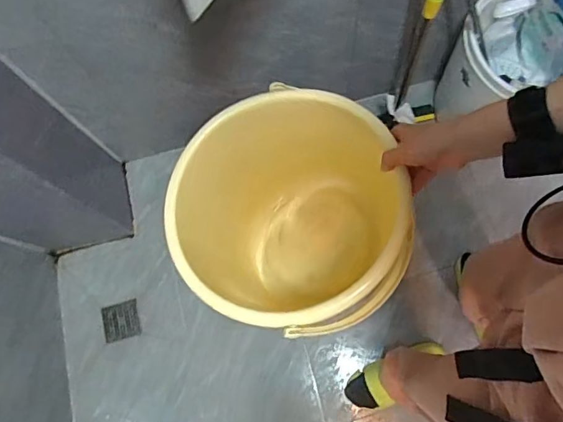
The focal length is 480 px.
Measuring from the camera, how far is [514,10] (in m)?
1.198

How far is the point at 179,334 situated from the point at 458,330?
789 millimetres

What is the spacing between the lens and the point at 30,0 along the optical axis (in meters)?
0.811

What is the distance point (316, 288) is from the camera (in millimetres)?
898

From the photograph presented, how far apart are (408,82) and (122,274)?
1.044 m

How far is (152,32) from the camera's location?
100.6 cm

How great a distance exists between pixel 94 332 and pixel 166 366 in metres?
0.226

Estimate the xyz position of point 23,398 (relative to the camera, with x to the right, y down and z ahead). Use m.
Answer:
(-0.601, 0.436, 1.209)

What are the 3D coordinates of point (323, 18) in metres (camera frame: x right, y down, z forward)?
(0.096, -0.441, 1.082)

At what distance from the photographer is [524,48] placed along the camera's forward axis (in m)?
1.357

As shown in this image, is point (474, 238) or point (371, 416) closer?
point (371, 416)

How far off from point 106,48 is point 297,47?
1.433ft

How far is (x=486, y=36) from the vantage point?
4.234 feet

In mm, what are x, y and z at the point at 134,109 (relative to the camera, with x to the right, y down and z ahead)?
(-377, -262, 1264)

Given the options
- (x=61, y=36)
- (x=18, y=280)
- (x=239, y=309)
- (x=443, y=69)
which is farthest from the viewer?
(x=443, y=69)

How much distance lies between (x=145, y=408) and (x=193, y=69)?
0.906 meters

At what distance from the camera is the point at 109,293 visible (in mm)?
1462

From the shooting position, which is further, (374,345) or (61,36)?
(374,345)

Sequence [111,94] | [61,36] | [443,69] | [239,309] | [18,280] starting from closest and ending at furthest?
[239,309], [61,36], [111,94], [18,280], [443,69]

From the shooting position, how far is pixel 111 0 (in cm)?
87.1

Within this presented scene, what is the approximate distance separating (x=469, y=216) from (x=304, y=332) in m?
1.068

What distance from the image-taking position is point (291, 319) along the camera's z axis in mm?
565

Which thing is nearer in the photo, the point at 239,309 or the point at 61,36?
the point at 239,309
